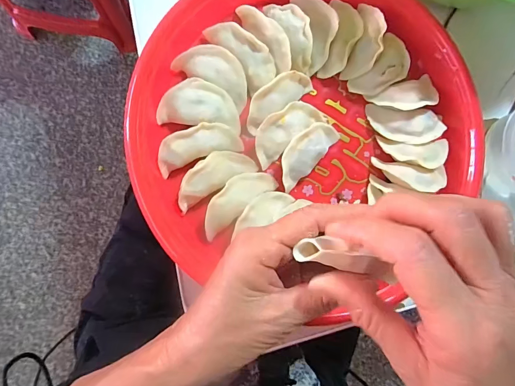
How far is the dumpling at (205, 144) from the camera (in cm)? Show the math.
Edges: (157, 163), (238, 134)
True size ≈ 7.3 cm
Apparent size = √((238 - 157)² + (163 - 134)²) = 86 px
Focal length ≈ 330 px
Distance from the camera = focal length · true size / apparent size = 330 · 7.3 / 86 = 28.0 cm
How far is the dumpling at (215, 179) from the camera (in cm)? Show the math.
Edges: (177, 203), (252, 159)
True size ≈ 7.3 cm
Apparent size = √((252 - 177)² + (203 - 159)²) = 87 px
Distance from the camera = focal length · true size / apparent size = 330 · 7.3 / 87 = 27.7 cm
